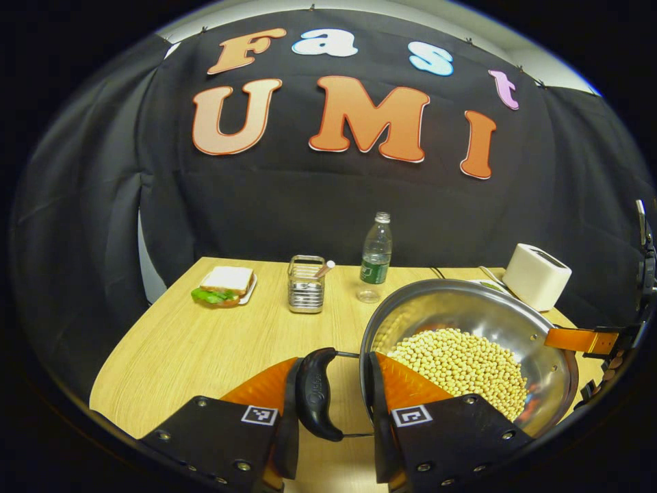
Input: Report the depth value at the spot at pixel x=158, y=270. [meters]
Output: From where the picture was taken, the spot at pixel x=158, y=270 is about 0.676 m away.
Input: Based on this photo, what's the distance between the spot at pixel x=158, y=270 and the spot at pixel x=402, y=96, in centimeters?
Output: The estimated distance from the spot at pixel x=402, y=96 to the spot at pixel x=158, y=270 is 113.5 cm.
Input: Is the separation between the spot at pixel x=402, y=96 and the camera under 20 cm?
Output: No
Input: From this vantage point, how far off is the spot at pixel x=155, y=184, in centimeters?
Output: The spot at pixel x=155, y=184 lies at roughly 59.6 cm from the camera.
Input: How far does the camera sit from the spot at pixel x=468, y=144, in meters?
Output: The spot at pixel x=468, y=144 sits 0.581 m from the camera.
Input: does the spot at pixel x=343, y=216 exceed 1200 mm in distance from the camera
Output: No
